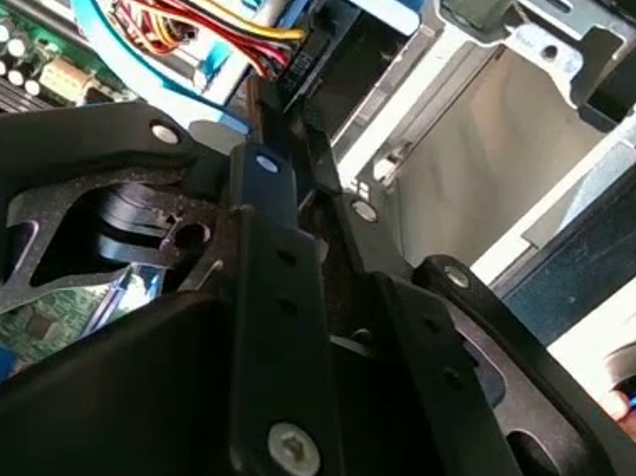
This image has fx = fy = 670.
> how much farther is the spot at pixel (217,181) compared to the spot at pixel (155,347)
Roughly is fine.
By about 4 centimeters.
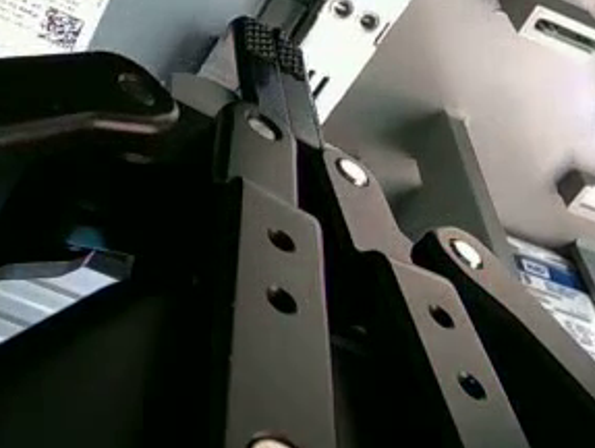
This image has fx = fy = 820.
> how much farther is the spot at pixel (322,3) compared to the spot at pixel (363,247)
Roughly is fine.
By about 8 centimeters.
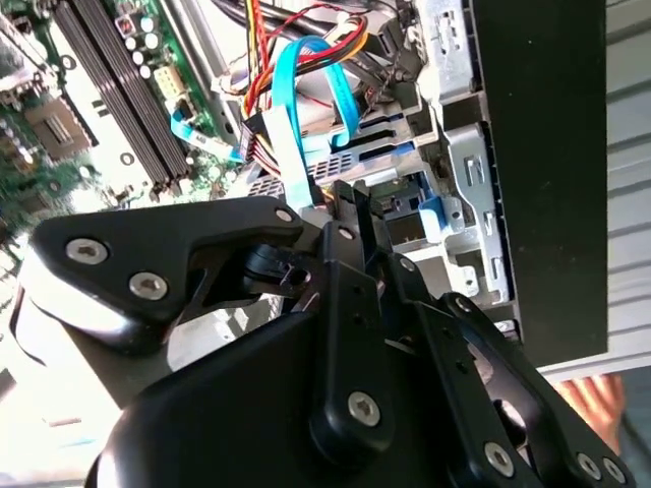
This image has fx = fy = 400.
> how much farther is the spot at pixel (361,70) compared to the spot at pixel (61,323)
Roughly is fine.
By about 15 centimeters.
